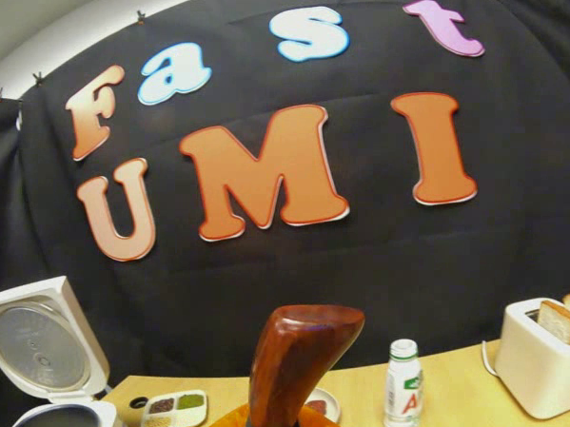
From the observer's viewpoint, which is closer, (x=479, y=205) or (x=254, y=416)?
(x=254, y=416)

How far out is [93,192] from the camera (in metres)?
0.776

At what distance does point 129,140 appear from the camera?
0.750 meters

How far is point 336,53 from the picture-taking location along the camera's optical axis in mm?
663

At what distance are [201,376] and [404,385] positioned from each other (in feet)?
2.058

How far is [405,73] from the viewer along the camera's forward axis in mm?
631

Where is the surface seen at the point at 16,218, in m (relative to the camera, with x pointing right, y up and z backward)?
(-0.890, 0.042, -0.728)

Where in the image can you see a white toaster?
[547, 358]

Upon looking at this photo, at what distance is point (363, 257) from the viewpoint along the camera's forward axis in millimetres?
647

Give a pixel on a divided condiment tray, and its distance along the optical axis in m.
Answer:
(174, 410), 0.512 m

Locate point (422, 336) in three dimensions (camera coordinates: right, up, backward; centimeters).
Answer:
(33.7, -31.4, -61.7)

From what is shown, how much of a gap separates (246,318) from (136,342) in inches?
15.21

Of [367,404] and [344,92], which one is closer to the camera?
[367,404]

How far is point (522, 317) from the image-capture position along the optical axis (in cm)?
36.7

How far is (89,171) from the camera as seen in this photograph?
30.59 inches

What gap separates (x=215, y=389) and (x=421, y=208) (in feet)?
2.272

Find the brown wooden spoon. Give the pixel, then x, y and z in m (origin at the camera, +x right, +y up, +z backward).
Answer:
[295, 373], at (0.004, -0.054, -0.079)

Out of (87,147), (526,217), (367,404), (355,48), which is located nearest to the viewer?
(367,404)

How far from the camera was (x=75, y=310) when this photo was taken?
0.341 meters

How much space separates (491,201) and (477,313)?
303 mm
